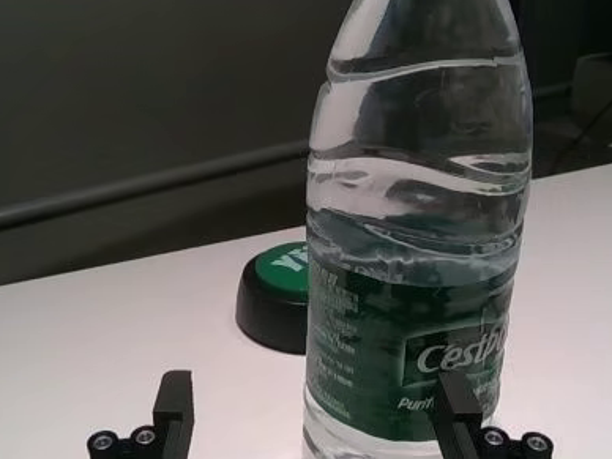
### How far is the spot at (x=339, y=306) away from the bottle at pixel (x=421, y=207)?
approx 4.0 cm

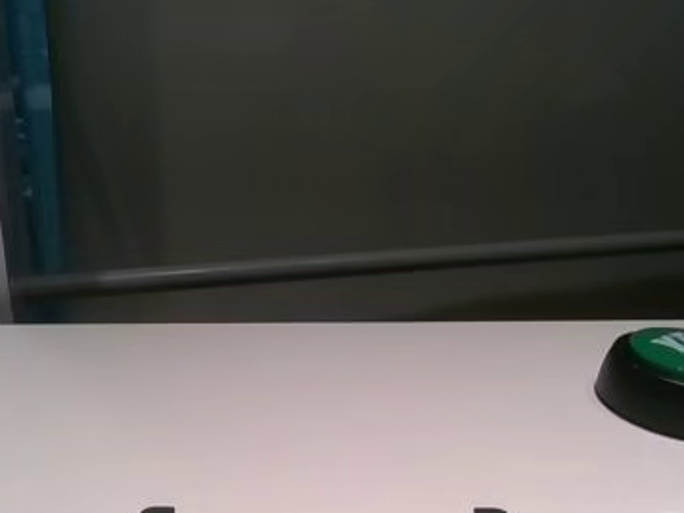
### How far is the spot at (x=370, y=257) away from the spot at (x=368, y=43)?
approx 26.3 cm

